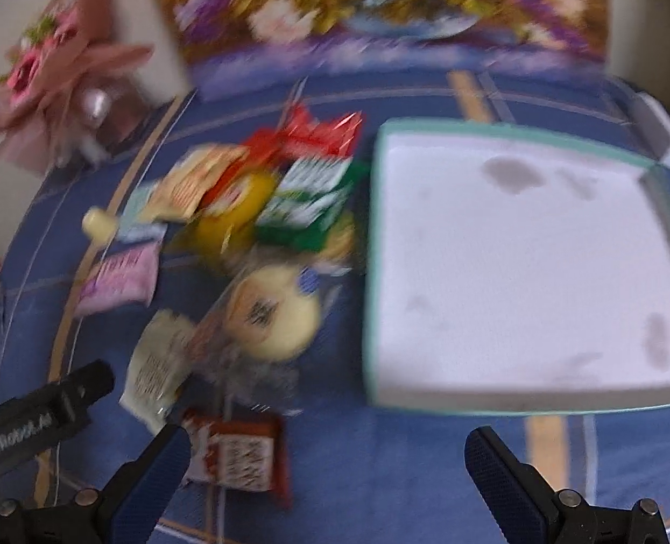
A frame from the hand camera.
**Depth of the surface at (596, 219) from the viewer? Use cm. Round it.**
Approximately 22 cm.

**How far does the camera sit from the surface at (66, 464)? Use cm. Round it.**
Approximately 19 cm.

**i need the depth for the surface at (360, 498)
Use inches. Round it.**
Approximately 6 in.

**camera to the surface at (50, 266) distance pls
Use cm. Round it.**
Approximately 34 cm.

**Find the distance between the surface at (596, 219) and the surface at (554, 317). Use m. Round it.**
Approximately 0.11 m.

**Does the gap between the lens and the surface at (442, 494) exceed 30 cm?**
Nope.

